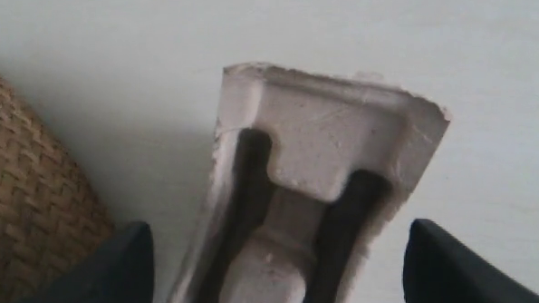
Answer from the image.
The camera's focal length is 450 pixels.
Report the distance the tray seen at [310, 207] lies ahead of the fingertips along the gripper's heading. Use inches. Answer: 1.0
